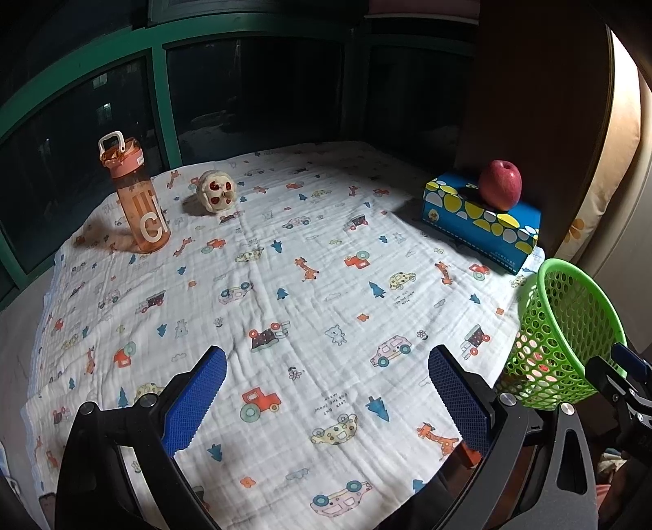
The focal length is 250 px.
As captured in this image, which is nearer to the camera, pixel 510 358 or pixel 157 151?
pixel 510 358

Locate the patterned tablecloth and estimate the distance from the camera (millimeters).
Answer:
(285, 285), 342 millimeters

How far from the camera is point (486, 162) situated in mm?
424

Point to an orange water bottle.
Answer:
(137, 196)

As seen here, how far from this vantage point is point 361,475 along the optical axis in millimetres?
175

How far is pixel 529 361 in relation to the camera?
0.28m

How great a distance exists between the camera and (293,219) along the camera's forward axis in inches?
18.02

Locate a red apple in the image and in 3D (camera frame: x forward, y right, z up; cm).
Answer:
(500, 184), at (30.8, 27.9, 14.7)

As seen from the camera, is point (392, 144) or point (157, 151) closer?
point (157, 151)

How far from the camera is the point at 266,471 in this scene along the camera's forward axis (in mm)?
178

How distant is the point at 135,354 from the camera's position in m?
0.25

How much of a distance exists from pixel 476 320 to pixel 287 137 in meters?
0.72

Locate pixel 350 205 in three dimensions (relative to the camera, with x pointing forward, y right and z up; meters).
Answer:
(0.495, 0.051, 0.146)

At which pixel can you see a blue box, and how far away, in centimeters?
(481, 220), 35.3 centimeters

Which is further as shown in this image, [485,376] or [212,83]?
[212,83]

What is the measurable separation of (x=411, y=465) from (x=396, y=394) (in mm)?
80

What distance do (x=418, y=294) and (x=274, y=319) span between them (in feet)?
0.65

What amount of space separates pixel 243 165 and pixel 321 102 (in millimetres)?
344

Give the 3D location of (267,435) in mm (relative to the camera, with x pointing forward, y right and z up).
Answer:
(205, -57, -154)

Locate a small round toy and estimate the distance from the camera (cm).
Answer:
(216, 191), 43.3 cm

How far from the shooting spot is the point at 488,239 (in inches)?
14.33

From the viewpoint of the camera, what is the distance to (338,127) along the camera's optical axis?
2.568 feet
